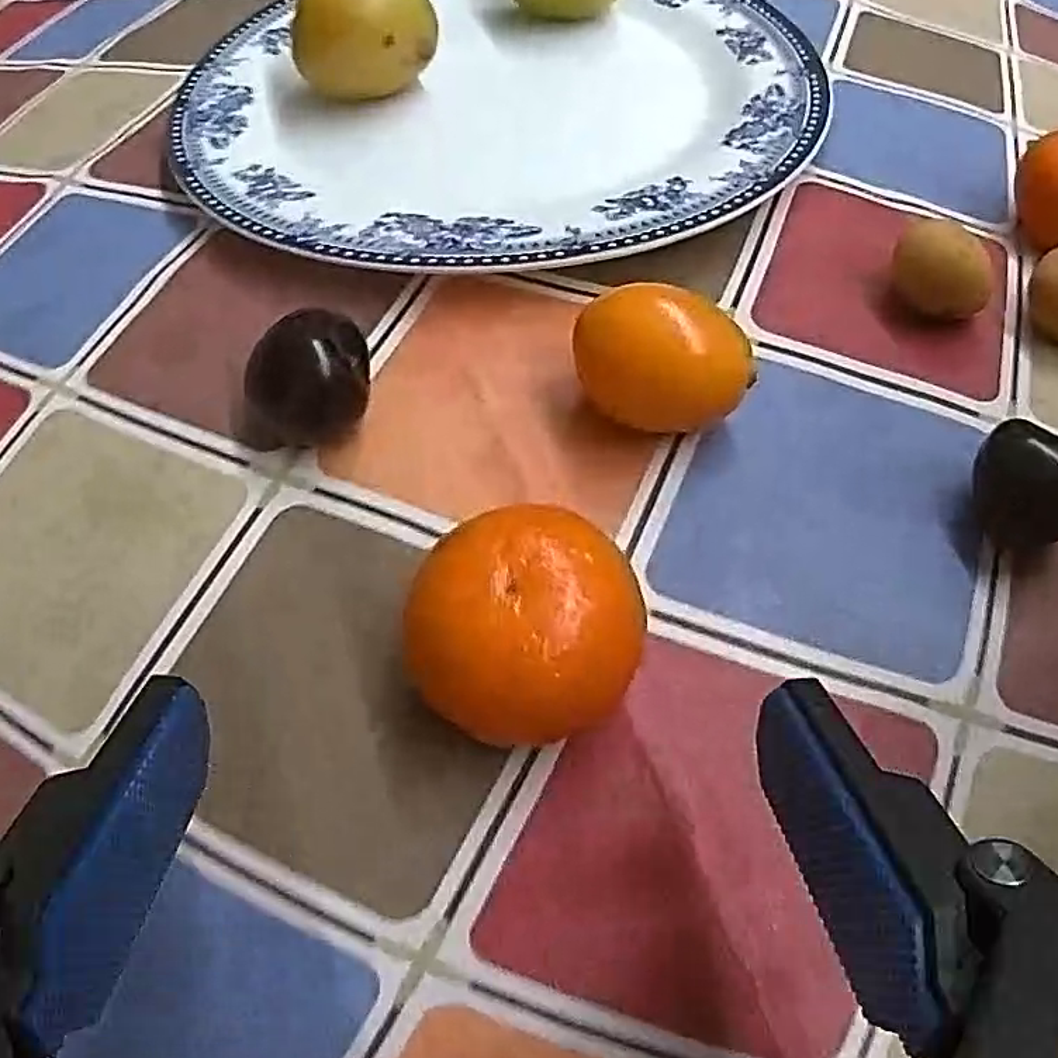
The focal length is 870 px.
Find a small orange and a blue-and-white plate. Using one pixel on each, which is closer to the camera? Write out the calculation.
Small orange: at (528, 614), depth ≈ 12.7 cm
Blue-and-white plate: at (550, 144), depth ≈ 24.8 cm
Comparison: 12.7 < 24.8
Closer to the camera: small orange
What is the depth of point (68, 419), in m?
0.202
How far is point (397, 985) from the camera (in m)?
0.123
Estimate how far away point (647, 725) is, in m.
0.148
